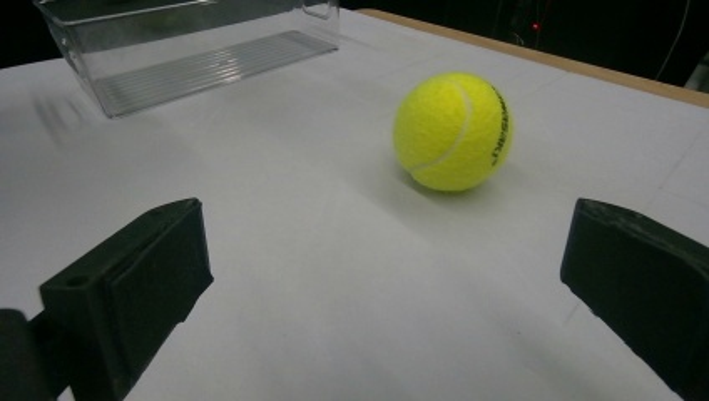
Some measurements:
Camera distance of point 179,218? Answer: 77 mm
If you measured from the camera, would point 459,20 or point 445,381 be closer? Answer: Point 445,381
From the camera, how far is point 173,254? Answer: 74 mm
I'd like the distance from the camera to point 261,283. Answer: 170 mm
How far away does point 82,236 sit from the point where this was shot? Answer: 192 mm
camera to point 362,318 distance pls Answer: 156 mm
